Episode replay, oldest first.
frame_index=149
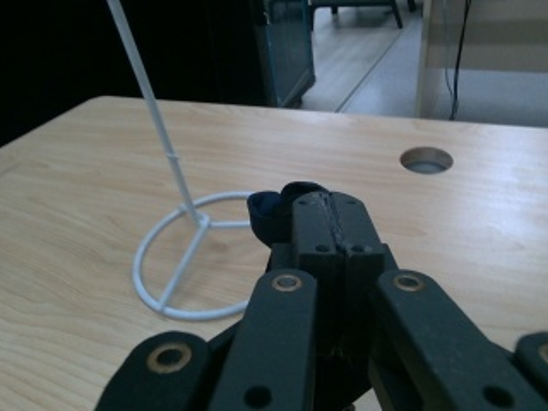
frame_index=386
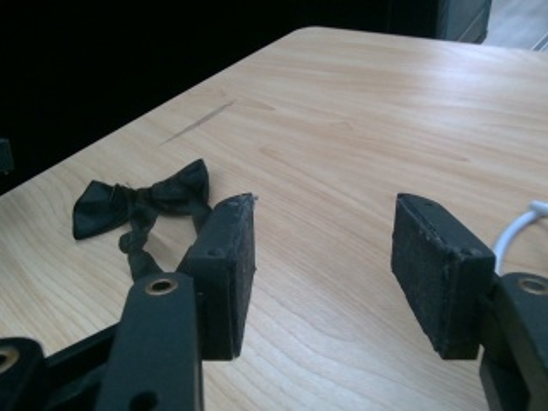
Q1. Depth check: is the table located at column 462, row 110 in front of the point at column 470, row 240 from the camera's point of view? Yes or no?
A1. no

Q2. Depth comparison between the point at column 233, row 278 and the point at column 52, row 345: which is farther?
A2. point at column 52, row 345

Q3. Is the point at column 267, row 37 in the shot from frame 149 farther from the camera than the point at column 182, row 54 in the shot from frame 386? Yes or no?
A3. yes

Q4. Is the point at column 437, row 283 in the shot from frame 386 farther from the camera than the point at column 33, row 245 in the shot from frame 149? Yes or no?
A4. no

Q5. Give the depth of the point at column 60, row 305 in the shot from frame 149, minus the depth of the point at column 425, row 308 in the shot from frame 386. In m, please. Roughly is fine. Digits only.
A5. 0.2

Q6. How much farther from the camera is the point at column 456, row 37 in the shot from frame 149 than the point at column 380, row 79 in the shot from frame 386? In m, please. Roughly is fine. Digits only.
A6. 0.9

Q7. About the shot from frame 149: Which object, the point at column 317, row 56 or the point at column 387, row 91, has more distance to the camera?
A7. point at column 317, row 56

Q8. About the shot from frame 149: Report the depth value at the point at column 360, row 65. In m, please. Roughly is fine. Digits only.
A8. 2.4

